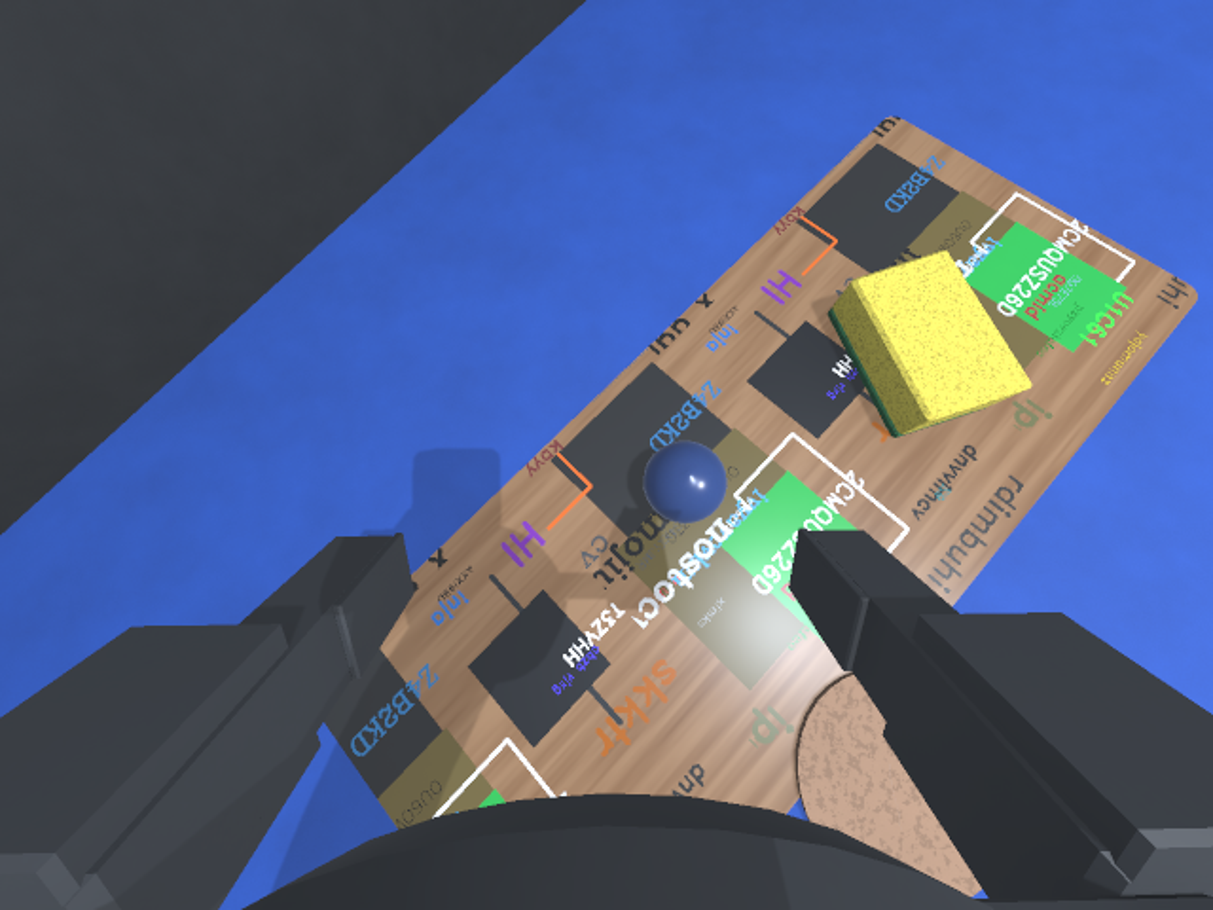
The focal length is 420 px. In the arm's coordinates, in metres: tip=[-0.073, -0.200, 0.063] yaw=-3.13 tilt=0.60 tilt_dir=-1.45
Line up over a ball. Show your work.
Ball: at (685, 482)
Where the gripper would land if lowered vertically: (620, 562)
Error right in the picture ≈ 0.033 m
Error up in the picture ≈ 0.036 m
Picture right, in the arm's axes = (cos(yaw), sin(yaw)) = (cos(-3.13), sin(-3.13)) = (-1.000, -0.012)
Picture up, in the arm's axes = (-sin(yaw), cos(yaw)) = (0.012, -1.000)
Move = error right · picture right + error up · picture up = 0.033 · (-1.000, -0.012) + 0.036 · (0.012, -1.000) = (-0.033, -0.036) m
New position = tip + move = (-0.073, -0.200) + (-0.033, -0.036) = (-0.106, -0.236) m
Length of the move = √((-0.033)² + (-0.036)²) = 0.049 m
Lined up before the move (within 0.02 m)? 0.049 ≥ 0.02, so no
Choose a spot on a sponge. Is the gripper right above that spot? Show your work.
Sponge: at (923, 344)
Where the gripper would land if lowered vertically: (620, 562)
Error right in the picture ≈ 0.160 m
Error up in the picture ≈ 0.107 m
Picture right, in the arm's axes = (cos(yaw), sin(yaw)) = (cos(-3.13), sin(-3.13)) = (-1.000, -0.012)
Picture up, in the arm's axes = (-sin(yaw), cos(yaw)) = (0.012, -1.000)
Move = error right · picture right + error up · picture up = 0.160 · (-1.000, -0.012) + 0.107 · (0.012, -1.000) = (-0.159, -0.109) m
New position = tip + move = (-0.073, -0.200) + (-0.159, -0.109) = (-0.232, -0.309) m
Length of the move = √((-0.159)² + (-0.109)²) = 0.193 m
Lined up (within 0.02 m)? 0.193 ≥ 0.02, so no
